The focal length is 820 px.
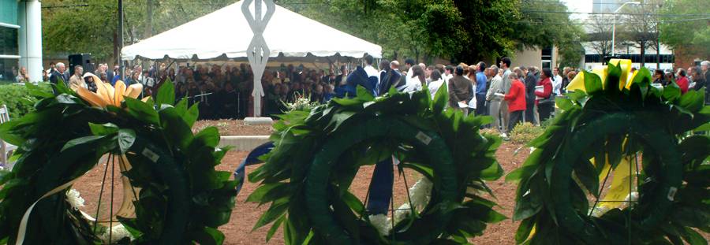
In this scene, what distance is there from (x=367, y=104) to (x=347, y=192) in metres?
0.63

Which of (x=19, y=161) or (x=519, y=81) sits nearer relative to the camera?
(x=19, y=161)

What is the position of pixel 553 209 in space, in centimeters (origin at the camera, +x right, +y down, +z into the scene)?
(117, 52, 484)

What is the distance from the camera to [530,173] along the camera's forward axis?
5.03m

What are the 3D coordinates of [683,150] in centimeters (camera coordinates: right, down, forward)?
(203, 17, 507)

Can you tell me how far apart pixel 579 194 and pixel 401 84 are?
7.01m

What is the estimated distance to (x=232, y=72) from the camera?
68.0 feet

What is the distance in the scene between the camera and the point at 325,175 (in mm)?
4582

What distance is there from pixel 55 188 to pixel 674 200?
3686 mm

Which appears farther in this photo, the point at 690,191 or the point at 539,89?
the point at 539,89

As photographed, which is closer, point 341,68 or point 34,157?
point 34,157

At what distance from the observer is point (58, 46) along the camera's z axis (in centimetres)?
5078

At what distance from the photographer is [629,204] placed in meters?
5.00

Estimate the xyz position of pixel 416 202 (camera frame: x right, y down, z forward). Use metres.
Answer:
(0.39, 0.50, 5.13)

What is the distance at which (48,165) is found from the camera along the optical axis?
4.63m

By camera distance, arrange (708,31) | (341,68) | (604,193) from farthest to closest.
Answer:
(708,31), (341,68), (604,193)

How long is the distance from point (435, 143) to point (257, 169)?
1.05 meters

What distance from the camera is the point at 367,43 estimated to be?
19281mm

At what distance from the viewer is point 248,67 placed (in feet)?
72.4

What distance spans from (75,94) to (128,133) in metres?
0.56

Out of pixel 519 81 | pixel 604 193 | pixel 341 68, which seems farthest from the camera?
pixel 341 68

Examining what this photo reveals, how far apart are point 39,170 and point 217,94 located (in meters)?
14.8

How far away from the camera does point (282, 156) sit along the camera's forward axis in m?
4.70
